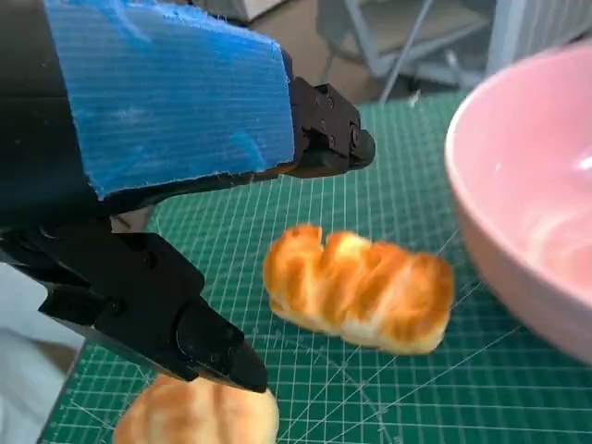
Q1. How far do you reckon the pink bowl near column 532, row 236 is from pixel column 374, row 38?
A1. 101.3 cm

Q2. Find which of pixel column 442, row 72 and the long braided bread near column 360, row 289 lies farther from the camera.
A2. pixel column 442, row 72

Q3. For this photo, is pixel column 288, row 289 or pixel column 374, row 38 closer to the camera?
A3. pixel column 288, row 289

Q4. the camera and the pink bowl near column 532, row 236 more than 14 cm apart?
A4. yes

Q5. depth of pixel column 100, row 420
A5. 21.7 cm

Q6. Estimate the camera's range to pixel column 571, row 250.
A6. 21.8 cm

Q7. camera to pixel column 575, row 218 distance pls
A7. 22.7 cm

Q8. Does the gap between the lens and pixel column 339, row 275 exceed 10 cm?
A8. yes

